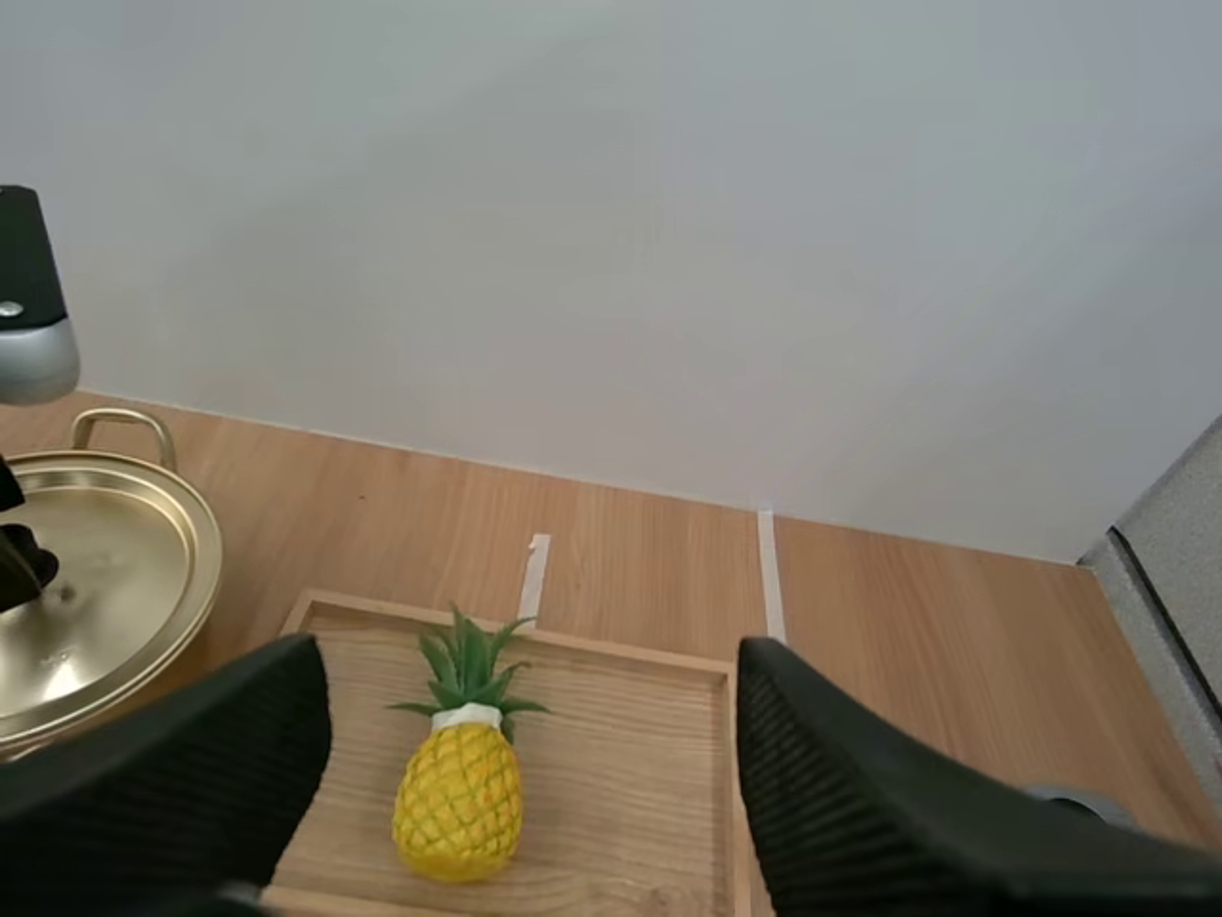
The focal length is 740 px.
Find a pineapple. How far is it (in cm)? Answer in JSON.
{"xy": [455, 826], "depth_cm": 31.0}
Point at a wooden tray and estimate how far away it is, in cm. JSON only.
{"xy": [634, 830], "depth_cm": 37.5}
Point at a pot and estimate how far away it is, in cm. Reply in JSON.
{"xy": [128, 530], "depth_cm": 37.8}
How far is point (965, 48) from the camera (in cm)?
33.9
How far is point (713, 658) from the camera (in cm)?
46.3
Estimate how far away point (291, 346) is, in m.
0.488
